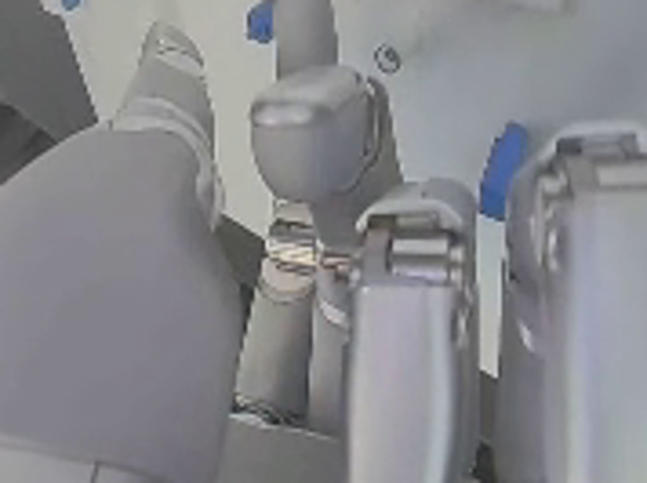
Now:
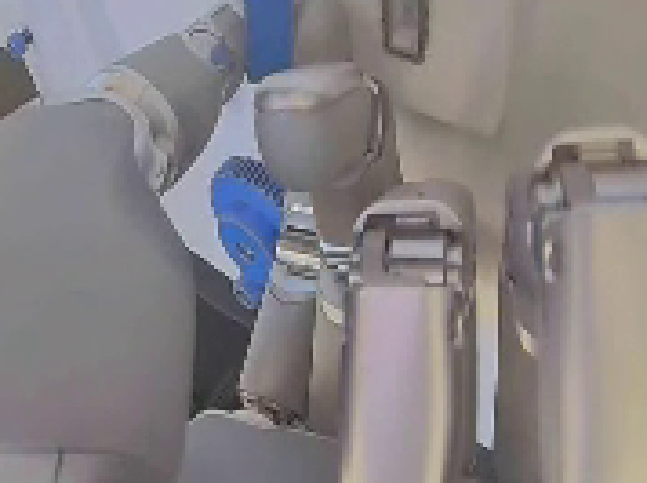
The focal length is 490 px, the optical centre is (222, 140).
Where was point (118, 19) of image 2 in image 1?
out of view
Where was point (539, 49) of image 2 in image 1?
out of view
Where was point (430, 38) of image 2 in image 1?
out of view
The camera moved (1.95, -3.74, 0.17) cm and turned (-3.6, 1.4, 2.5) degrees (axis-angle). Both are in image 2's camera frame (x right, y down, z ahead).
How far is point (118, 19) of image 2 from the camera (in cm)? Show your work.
Same point in image 1: out of view, so can't triangulate
Depth by eye ≈ 22.3 cm
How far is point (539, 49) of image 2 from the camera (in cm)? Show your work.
Same point in image 1: out of view, so can't triangulate
Depth by eye ≈ 9.8 cm
